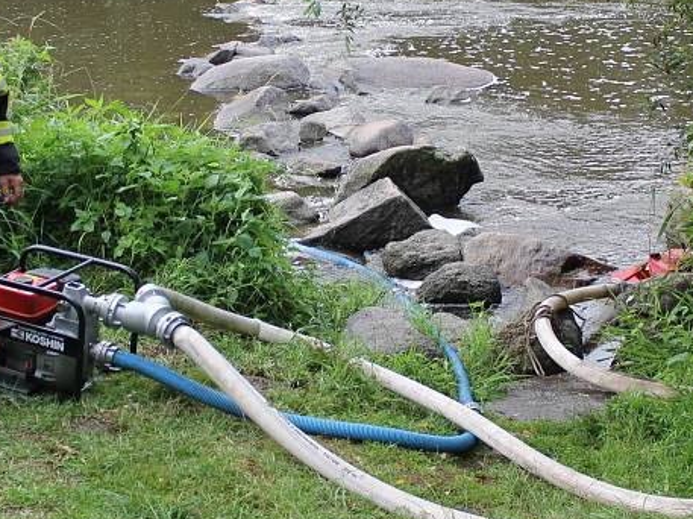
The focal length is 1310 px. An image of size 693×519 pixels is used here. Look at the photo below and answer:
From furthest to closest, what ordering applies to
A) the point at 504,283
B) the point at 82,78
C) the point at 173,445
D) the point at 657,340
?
1. the point at 82,78
2. the point at 504,283
3. the point at 657,340
4. the point at 173,445

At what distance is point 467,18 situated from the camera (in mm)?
18343

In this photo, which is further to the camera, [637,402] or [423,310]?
[423,310]

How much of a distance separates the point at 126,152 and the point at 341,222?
3131mm

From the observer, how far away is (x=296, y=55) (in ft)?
56.2

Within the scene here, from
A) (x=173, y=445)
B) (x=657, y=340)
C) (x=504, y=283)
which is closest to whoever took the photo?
(x=173, y=445)

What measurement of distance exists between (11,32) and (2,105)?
44.6 feet

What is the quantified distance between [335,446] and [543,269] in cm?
392

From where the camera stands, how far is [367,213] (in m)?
9.54

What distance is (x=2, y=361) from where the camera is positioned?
5.14 m

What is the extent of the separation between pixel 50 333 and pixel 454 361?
1.91 m

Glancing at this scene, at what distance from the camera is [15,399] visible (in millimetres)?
5035

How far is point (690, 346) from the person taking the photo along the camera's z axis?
615 cm

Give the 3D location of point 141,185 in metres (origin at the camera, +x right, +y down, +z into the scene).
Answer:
(-1.02, -0.37, 6.47)

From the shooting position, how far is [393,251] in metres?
9.00

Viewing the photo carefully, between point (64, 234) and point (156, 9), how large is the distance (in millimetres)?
13842

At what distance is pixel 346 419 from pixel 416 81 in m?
10.2

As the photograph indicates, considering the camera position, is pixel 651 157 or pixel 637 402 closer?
pixel 637 402

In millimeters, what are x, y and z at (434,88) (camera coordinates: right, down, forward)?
(986, -1912, 14606)

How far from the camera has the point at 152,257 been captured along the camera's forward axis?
6.37 meters

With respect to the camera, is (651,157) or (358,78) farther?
(358,78)

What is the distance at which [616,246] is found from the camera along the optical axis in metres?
9.40

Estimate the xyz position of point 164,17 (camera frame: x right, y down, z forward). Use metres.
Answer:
(-2.70, -3.59, 19.17)
